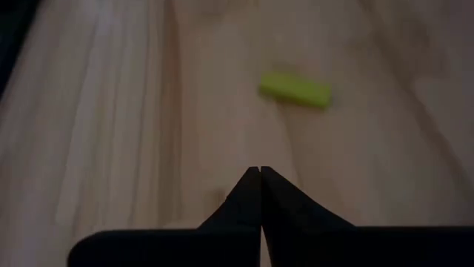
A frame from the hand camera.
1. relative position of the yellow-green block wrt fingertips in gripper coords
right 0.045 meters; up 0.016 meters; forward 0.161 meters
